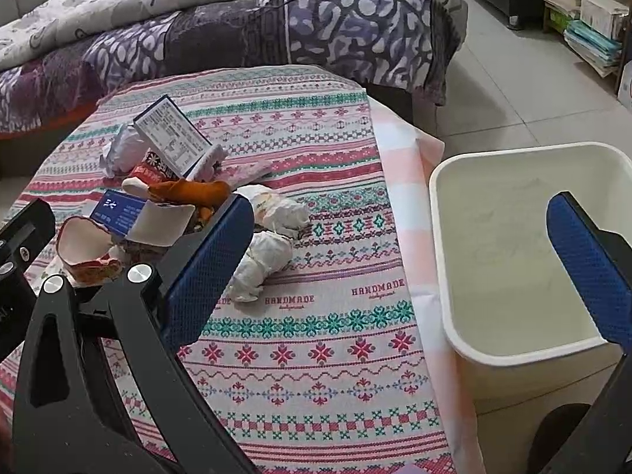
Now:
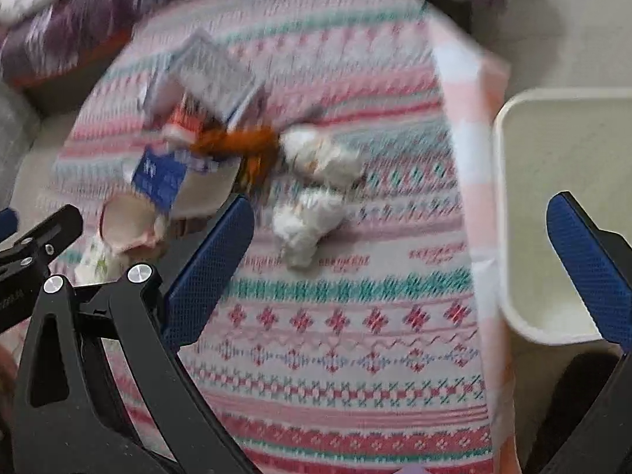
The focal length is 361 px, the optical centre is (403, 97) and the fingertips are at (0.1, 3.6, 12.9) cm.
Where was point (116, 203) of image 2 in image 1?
[75, 225]
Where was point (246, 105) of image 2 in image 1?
[203, 162]
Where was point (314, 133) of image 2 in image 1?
[264, 189]
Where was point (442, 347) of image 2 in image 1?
[389, 375]
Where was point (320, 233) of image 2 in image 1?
[267, 270]
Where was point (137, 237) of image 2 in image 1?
[93, 259]
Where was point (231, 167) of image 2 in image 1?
[186, 209]
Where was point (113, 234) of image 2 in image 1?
[70, 253]
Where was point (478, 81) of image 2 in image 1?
[415, 149]
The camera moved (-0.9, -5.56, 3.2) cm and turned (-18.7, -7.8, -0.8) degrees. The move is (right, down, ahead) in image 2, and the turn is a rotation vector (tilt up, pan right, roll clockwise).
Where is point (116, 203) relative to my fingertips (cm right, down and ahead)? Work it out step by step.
In image 1: (75, 225)
Lens distortion: too large to triangulate
Depth ≈ 21.4 cm
Right of the camera ≈ -23.3 cm
Down from the camera ≈ 8.6 cm
Offset = (right, down, depth) - fingertips = (-23.3, 8.6, 21.4) - (0.1, 3.6, 12.9) = (-23.4, 5.0, 8.5) cm
Between the fingers? no
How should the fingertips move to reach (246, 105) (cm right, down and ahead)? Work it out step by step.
In image 1: (203, 162)
Lens distortion: too large to triangulate
Depth ≈ 32.8 cm
Right of the camera ≈ -15.3 cm
Down from the camera ≈ 0.7 cm
Offset = (right, down, depth) - fingertips = (-15.3, 0.7, 32.8) - (0.1, 3.6, 12.9) = (-15.4, -2.9, 19.9) cm
Between the fingers? no
